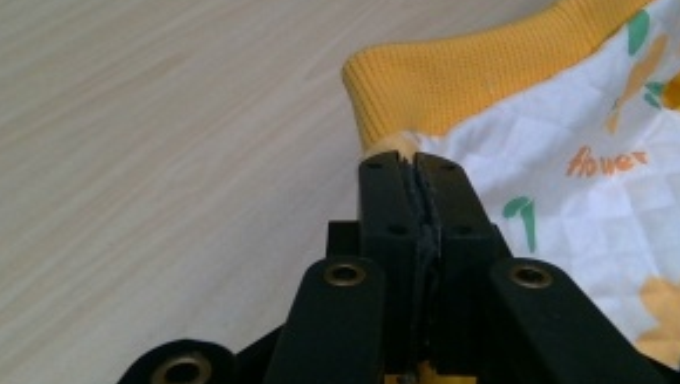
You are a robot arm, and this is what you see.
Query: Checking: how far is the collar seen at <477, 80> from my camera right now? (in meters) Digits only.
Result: 0.110
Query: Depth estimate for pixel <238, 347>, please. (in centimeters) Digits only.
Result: 19.7
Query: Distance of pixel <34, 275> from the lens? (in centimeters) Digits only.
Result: 21.0
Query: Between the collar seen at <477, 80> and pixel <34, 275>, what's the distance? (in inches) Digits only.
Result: 7.5
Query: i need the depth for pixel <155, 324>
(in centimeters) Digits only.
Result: 20.1
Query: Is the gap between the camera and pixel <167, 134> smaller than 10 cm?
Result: no
